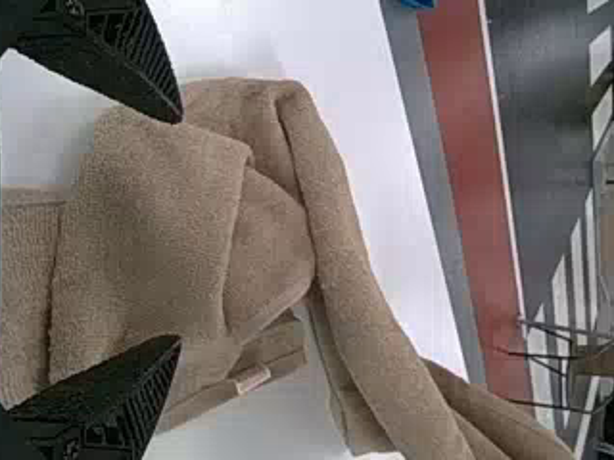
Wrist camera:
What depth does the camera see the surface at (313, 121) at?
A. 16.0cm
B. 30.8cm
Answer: B
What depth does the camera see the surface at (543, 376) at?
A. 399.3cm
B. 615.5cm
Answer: A
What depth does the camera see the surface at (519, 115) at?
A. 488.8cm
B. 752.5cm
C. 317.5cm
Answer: C
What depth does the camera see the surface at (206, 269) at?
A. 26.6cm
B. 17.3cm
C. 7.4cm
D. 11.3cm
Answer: A
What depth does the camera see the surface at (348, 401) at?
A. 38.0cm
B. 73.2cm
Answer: A
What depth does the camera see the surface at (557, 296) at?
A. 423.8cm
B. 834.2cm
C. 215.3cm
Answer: A
